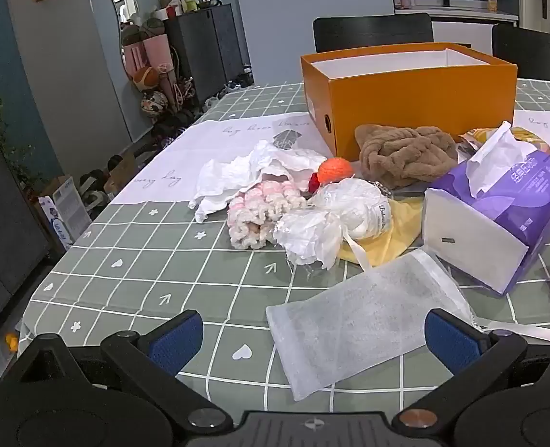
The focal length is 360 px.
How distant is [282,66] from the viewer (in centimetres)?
213.5

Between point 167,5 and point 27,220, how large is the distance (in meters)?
2.397

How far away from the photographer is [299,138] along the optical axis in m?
0.562

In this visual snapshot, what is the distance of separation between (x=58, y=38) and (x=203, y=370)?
2.553 meters

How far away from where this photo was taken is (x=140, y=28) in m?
2.636

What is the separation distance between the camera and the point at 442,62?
0.595 m

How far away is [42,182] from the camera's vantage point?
5.596 feet

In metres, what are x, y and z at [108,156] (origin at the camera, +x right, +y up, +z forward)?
(-1.272, 0.505, 2.504)

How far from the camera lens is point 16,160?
1.520 metres

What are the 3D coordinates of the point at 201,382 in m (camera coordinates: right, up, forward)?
(-0.056, -0.116, 0.244)

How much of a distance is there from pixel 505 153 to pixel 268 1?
209.2cm

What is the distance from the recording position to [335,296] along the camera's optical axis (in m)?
0.276

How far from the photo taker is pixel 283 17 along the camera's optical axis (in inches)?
75.81

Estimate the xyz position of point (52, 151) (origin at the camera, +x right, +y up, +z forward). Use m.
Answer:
(-1.446, 0.459, 1.981)

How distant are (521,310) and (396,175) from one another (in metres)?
0.190

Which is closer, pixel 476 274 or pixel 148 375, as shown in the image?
pixel 148 375

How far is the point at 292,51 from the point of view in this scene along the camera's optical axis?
205.6cm

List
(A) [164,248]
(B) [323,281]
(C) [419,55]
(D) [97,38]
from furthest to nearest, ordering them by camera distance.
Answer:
(D) [97,38] > (C) [419,55] > (A) [164,248] > (B) [323,281]

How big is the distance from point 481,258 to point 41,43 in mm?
2549

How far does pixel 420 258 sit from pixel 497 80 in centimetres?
34.7

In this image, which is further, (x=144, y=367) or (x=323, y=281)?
(x=323, y=281)

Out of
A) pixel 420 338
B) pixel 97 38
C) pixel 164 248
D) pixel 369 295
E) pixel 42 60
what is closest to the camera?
pixel 420 338

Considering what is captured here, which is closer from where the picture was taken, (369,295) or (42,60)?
(369,295)
